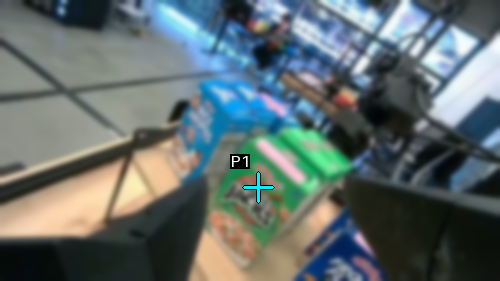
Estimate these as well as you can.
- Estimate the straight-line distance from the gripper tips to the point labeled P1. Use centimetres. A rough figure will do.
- 14 centimeters.
